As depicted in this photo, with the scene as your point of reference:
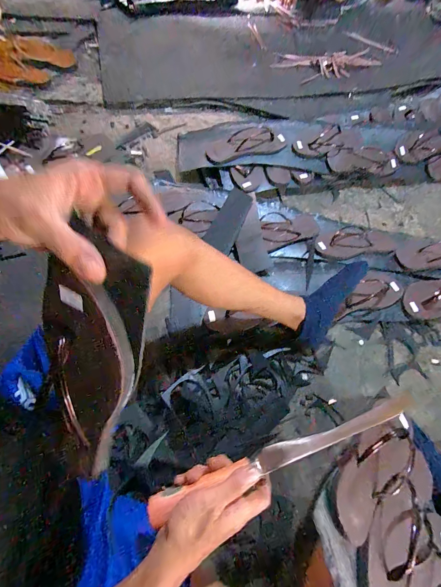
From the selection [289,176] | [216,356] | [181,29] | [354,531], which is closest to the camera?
[354,531]

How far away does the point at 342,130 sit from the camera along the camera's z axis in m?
0.869

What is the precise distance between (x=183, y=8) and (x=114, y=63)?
1.125 feet

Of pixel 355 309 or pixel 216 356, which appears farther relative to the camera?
pixel 355 309

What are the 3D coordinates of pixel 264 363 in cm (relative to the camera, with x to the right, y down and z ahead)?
(9.5, 15.0, 60.4)

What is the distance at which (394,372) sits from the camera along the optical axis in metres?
0.633

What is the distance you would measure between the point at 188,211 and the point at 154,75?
992mm

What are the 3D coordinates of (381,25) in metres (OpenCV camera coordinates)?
(0.820, -1.370, 1.446)

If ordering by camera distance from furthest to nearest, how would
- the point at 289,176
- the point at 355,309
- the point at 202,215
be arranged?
the point at 289,176 > the point at 202,215 > the point at 355,309

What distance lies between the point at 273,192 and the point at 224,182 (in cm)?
14.2

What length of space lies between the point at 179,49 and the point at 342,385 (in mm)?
1476

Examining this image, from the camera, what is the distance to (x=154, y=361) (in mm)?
589

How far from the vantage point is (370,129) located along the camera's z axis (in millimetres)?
902

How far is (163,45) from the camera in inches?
47.62

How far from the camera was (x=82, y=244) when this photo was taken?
19.3 cm

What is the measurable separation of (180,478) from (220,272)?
289 mm

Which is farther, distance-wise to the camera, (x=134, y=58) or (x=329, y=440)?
(x=134, y=58)

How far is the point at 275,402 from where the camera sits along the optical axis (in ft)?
1.877

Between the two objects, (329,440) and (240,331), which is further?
(240,331)

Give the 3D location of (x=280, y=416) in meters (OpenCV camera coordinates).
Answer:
(0.119, 0.243, 0.559)

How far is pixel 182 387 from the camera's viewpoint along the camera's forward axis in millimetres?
561

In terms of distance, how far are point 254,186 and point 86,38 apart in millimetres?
846

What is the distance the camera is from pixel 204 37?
1.205 metres
